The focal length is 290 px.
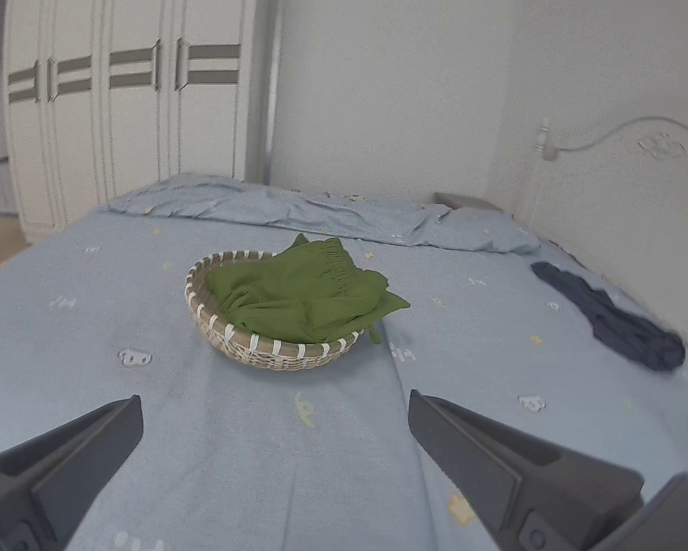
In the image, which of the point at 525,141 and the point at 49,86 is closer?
the point at 49,86

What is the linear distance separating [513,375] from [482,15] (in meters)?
2.20

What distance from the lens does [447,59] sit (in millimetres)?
1616

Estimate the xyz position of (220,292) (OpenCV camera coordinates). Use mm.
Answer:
(-188, 29, 426)

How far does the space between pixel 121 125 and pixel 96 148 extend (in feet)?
0.68

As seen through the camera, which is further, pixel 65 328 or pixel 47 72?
pixel 47 72

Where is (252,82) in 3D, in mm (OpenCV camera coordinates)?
(-400, -925, 1186)

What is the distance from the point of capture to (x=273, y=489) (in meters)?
0.25

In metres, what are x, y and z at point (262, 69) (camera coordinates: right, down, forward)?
(-0.419, -1.179, 1.407)

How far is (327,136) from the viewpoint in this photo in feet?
5.75

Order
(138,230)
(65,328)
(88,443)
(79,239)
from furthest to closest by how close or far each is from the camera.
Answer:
(138,230), (79,239), (65,328), (88,443)

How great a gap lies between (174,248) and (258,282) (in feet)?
1.16

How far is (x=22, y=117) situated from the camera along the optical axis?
2.926 ft

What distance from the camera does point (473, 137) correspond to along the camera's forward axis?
187.3 centimetres

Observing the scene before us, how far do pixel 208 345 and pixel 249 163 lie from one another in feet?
4.10

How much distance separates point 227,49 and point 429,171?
144.5 centimetres

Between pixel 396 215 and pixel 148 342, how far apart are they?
883 mm

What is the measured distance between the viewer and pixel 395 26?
1.48 metres

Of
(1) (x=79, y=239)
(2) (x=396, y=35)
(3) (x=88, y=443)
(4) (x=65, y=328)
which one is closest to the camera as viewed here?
(3) (x=88, y=443)

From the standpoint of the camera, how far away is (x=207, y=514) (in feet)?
0.69

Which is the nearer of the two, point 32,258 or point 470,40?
point 32,258

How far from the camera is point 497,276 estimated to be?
0.86 meters

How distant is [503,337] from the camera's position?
0.58 metres
